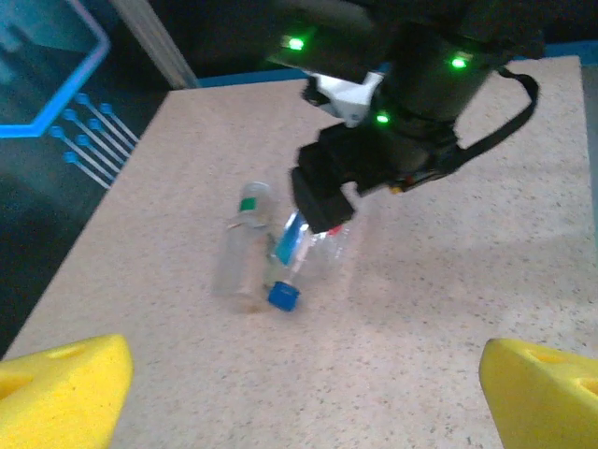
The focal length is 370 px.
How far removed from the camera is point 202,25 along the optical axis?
64.9 centimetres

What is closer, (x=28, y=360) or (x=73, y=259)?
(x=28, y=360)

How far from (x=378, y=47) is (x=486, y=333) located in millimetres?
277

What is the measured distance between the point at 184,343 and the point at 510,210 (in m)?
0.401

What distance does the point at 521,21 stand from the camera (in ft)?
0.498

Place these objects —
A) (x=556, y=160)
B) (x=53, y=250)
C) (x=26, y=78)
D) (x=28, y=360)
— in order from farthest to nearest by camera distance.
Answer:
(x=53, y=250), (x=26, y=78), (x=556, y=160), (x=28, y=360)

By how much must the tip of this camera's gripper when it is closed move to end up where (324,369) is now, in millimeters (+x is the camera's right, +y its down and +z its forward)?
(25, 112, 274)

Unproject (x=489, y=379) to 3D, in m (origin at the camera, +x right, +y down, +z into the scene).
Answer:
(0.047, 0.038, 0.089)

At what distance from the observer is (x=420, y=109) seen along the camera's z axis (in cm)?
21.4

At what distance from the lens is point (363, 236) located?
0.432 m

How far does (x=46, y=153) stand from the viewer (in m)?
0.550

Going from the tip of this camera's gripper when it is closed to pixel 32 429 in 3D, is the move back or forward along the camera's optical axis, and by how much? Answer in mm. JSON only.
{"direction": "back", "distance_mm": 31}

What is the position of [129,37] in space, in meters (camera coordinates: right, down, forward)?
(-0.310, -0.340, 0.659)

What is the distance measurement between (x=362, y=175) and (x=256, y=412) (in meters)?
0.263

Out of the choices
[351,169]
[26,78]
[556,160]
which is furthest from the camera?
[26,78]

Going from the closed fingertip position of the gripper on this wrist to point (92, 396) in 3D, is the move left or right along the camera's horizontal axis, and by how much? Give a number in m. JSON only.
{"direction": "left", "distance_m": 0.046}

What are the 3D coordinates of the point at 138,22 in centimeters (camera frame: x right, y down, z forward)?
(-28.9, -36.2, 64.9)

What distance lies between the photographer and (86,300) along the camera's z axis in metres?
0.523

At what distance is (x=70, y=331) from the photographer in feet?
1.647

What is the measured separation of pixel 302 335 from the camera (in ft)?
1.288

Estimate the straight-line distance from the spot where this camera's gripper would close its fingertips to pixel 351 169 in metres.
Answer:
0.190

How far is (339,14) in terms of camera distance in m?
0.181

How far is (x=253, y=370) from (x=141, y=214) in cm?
33.0

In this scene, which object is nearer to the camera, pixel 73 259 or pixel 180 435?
pixel 180 435

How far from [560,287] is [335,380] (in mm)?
229

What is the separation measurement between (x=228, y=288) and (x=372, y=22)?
0.297 m

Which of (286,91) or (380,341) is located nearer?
(380,341)
